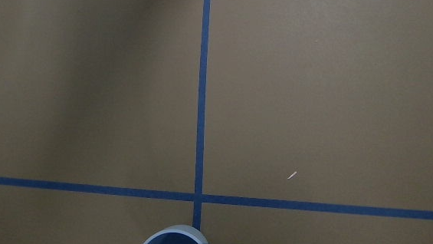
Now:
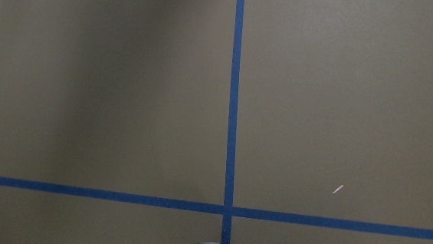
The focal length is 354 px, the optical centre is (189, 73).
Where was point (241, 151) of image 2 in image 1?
[208, 145]
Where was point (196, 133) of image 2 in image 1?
[169, 131]
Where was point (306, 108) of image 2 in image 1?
[264, 105]
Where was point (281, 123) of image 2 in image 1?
[243, 119]
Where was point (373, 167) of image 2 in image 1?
[322, 155]
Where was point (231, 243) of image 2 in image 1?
[201, 226]
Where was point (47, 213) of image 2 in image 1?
[40, 207]
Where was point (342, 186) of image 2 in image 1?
[296, 172]
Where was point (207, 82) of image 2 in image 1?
[178, 86]
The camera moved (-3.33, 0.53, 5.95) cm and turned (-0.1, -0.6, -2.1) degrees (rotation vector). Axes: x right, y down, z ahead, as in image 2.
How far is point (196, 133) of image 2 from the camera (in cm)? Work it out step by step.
Same point in image 1: (169, 131)
Lens distortion: small
Without the rotation = (169, 131) rotated by (0.1, 0.6, 2.1) degrees = (171, 130)
Disparity in x = 171 - 196 = -25 px
Pixels from centre = 171 - 189 = -18 px
Depth = (focal length * move right - pixels from centre * move ahead) / disparity = (354 * (-3.33) - (-18) * 5.95) / (-25) = (-1178.82 - (-107.1)) / (-25) = -1071.72 / (-25) = 42.9 cm
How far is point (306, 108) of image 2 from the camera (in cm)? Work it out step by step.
Same point in image 1: (264, 105)
Lens distortion: small
Without the rotation = (264, 105) rotated by (0.1, 0.6, 2.1) degrees = (267, 107)
Disparity in x = 267 - 306 = -39 px
Pixels from centre = 267 - 189 = 78 px
Depth = (focal length * move right - pixels from centre * move ahead) / disparity = (354 * (-3.33) - 78 * 5.95) / (-39) = (-1178.82 - 464.1) / (-39) = -1642.92 / (-39) = 42.1 cm
